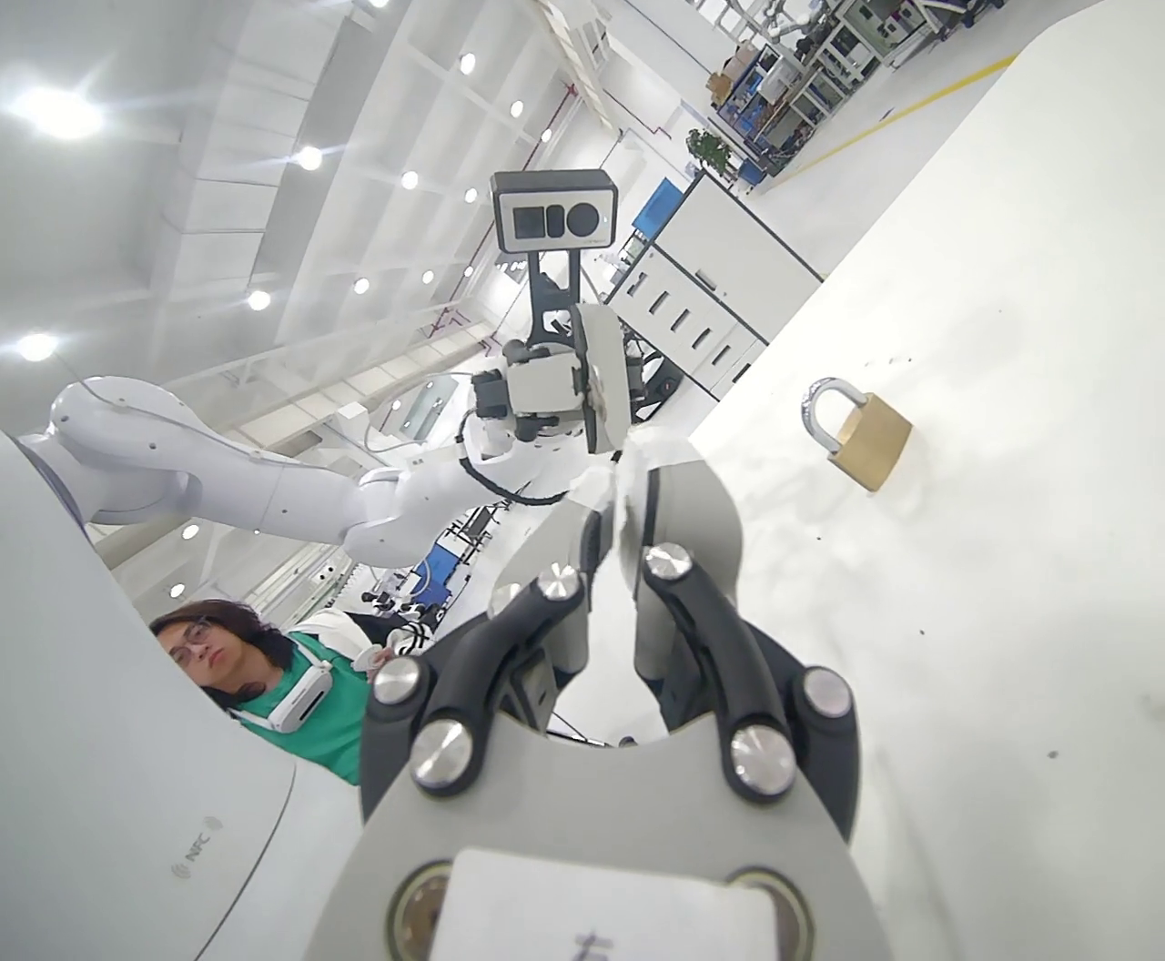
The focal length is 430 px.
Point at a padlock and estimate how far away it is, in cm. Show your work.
Pixel: (860, 437)
Endpoints: (828, 459), (876, 395)
Apparent span = sqrt((876 - 828)^2 + (459 - 395)^2) = 80 px
Real span: about 4.4 cm
Depth = focal length * real span / apparent span = 430 * 4.4 / 80 = 23.7 cm
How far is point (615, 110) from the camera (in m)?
5.350
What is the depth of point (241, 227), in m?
3.260
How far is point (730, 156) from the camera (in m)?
5.411
